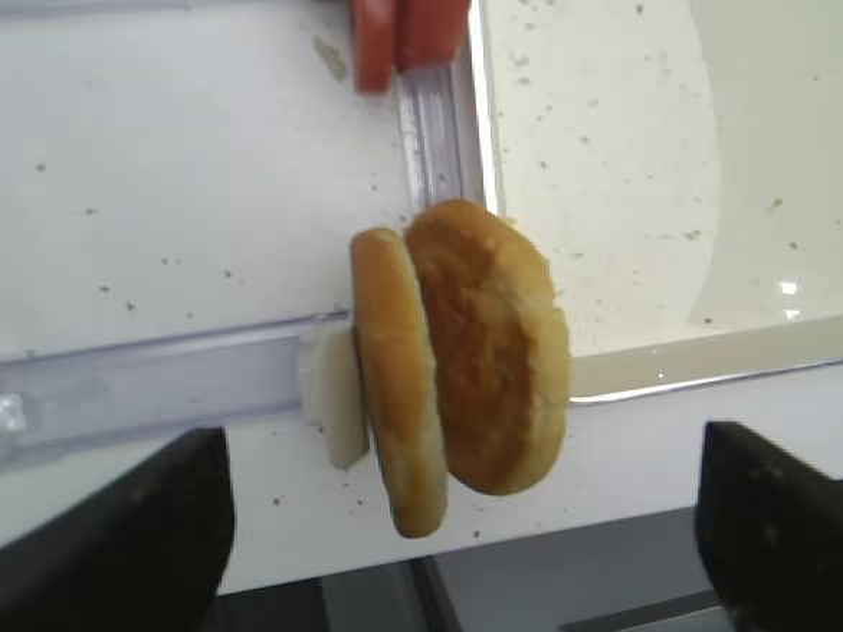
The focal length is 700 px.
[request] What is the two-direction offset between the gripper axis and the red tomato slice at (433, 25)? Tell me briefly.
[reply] Move 7 millimeters to the left and 72 millimeters up.
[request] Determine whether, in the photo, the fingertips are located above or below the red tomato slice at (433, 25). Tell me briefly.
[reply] The fingertips appear below the red tomato slice at (433, 25) in the photo.
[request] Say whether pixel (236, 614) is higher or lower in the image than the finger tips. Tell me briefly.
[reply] In the image, pixel (236, 614) appears lower than the finger tips.
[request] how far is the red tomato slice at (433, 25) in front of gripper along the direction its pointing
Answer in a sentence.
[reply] To be level with the red tomato slice at (433, 25), the gripper must still advance 92 millimeters.
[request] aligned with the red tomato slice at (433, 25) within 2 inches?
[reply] No.
